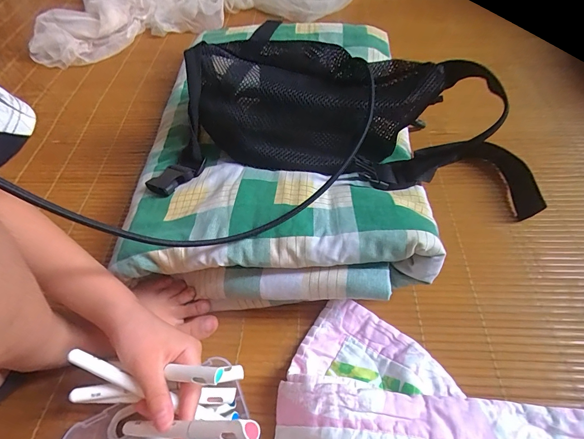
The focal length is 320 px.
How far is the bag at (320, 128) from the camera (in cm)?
36.6
